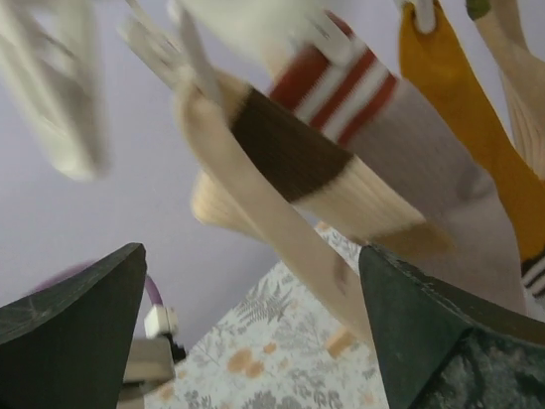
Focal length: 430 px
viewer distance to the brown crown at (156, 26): Brown crown not found.
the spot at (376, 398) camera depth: 499 mm.
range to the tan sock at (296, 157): 195 mm.
